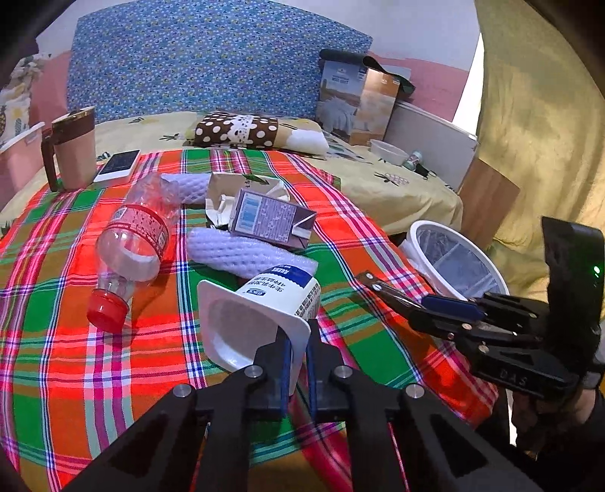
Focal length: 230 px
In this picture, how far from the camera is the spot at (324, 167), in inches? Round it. Roughly 28in from the viewpoint.
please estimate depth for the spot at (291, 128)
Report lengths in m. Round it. It's roughly 0.73m from the lens.
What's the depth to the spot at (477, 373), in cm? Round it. About 10cm.
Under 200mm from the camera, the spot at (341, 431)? Yes.
